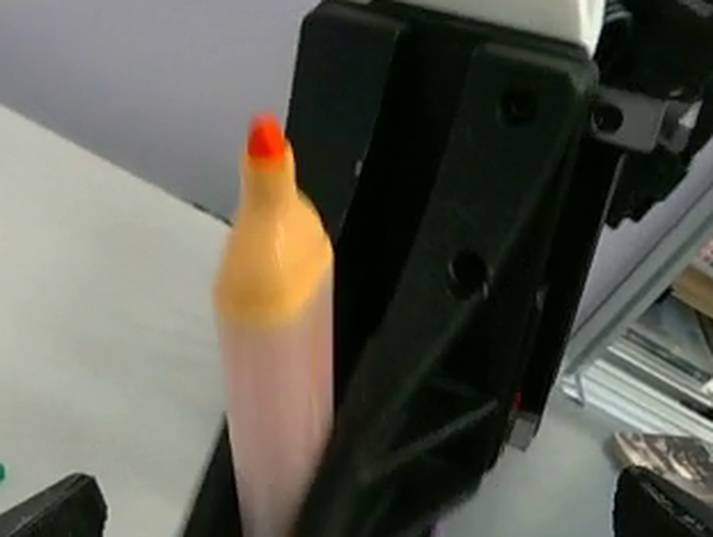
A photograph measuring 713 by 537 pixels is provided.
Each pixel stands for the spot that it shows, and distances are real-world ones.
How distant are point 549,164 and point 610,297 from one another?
67.9 cm

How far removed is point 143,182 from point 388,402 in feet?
1.946

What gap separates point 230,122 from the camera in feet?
2.492

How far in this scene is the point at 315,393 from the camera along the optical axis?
5.86 inches

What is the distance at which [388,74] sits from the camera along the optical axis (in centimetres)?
18.1

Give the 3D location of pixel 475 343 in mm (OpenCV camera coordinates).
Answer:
(26, 16, 193)

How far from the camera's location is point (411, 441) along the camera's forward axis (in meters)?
0.182

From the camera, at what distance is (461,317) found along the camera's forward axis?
6.70 inches

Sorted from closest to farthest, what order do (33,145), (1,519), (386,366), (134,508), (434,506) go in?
(1,519) → (386,366) → (434,506) → (134,508) → (33,145)

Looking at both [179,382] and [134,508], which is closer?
[134,508]

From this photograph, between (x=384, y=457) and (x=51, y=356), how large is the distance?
0.402m

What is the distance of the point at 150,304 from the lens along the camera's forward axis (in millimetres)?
613

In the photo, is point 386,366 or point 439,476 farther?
point 439,476

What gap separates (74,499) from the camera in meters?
0.133

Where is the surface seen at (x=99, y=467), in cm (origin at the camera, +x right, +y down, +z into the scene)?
(-14.1, 10.9, 48.5)

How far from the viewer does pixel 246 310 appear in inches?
5.08

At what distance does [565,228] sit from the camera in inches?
7.79

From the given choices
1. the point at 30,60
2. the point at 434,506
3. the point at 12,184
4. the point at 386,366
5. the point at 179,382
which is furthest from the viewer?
the point at 30,60

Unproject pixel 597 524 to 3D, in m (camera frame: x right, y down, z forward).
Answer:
(0.190, 0.202, 0.691)

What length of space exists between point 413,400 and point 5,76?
0.665m

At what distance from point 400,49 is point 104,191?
1.763 feet

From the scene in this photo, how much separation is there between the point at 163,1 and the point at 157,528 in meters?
0.421

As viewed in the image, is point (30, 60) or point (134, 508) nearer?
point (134, 508)
